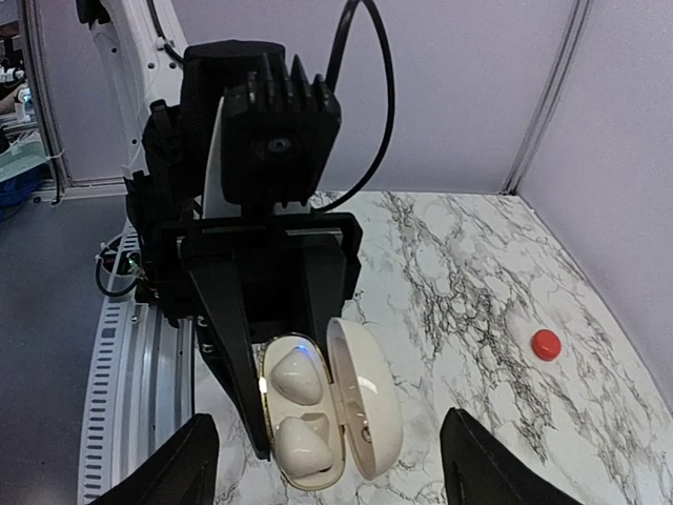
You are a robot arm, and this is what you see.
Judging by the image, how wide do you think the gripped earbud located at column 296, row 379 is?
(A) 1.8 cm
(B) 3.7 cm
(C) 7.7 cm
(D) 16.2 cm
(A) 1.8 cm
